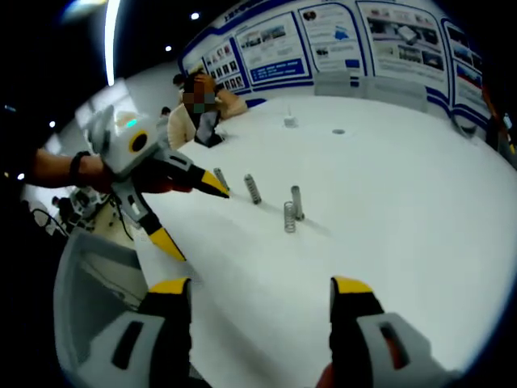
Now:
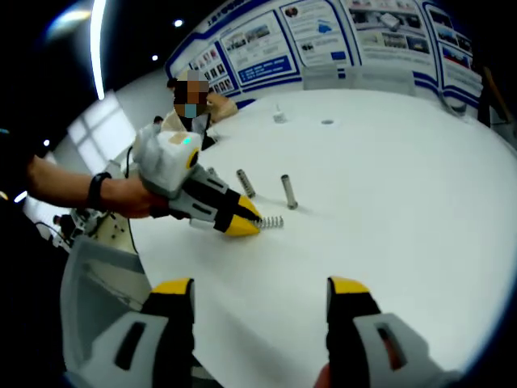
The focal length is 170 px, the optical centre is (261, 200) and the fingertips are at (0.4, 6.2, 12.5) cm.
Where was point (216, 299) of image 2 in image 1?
[213, 300]
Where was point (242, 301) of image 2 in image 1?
[241, 303]
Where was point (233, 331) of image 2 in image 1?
[229, 333]
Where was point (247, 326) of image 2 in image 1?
[244, 329]
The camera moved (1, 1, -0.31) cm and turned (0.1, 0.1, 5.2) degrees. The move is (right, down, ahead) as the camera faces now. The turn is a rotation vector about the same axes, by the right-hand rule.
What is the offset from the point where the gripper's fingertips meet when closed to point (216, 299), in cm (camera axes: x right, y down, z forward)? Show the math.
In image 1: (213, 300)
Lens distortion: too large to triangulate
Estimated depth ≈ 18.8 cm
Right of the camera ≈ -5.7 cm
Down from the camera ≈ 12.9 cm
Offset = (right, down, depth) − fingertips = (-5.7, 12.9, 18.8) − (0.4, 6.2, 12.5) = (-6.1, 6.7, 6.3) cm
Would closing now pinch that exact spot? no
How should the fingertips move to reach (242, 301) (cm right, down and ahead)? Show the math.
In image 1: (241, 303)
Lens distortion: too large to triangulate
Estimated depth ≈ 17.7 cm
Right of the camera ≈ -2.2 cm
Down from the camera ≈ 12.2 cm
Offset = (right, down, depth) − fingertips = (-2.2, 12.2, 17.7) − (0.4, 6.2, 12.5) = (-2.6, 6.0, 5.2) cm
Would closing now pinch that exact spot? no
